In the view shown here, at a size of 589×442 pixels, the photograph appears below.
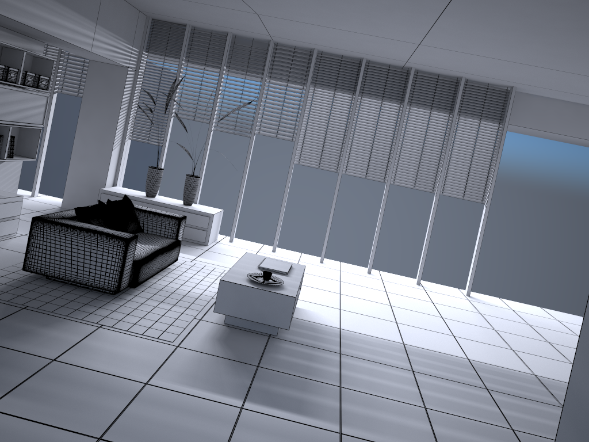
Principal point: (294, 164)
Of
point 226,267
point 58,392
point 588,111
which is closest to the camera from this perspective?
point 58,392

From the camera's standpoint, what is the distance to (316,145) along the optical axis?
7543 mm

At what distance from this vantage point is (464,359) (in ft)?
15.3

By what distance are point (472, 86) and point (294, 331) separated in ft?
15.3

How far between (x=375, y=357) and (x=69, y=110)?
1299cm

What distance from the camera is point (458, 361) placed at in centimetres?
459

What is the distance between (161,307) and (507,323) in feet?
14.0

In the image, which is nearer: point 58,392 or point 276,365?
point 58,392

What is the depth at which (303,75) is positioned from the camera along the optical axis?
7.57 meters

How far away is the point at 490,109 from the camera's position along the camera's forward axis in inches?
289

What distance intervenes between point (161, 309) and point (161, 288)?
1.85 feet

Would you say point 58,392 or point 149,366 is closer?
point 58,392

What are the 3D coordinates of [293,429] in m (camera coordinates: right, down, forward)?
(0.00, 1.53, 2.93)

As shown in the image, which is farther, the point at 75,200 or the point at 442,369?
the point at 75,200

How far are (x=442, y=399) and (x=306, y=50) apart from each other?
5.33 metres

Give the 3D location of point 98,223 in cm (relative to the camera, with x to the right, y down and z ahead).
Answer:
(-182, 54, 471)

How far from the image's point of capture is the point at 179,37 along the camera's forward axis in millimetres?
7689

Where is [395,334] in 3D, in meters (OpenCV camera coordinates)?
(0.99, 1.66, 4.95)

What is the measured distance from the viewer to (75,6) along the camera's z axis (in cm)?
573

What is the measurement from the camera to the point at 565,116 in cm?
742

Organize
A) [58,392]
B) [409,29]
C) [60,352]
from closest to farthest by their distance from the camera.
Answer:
[58,392]
[60,352]
[409,29]

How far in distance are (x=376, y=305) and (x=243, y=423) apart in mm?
3208

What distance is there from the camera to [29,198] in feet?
25.1
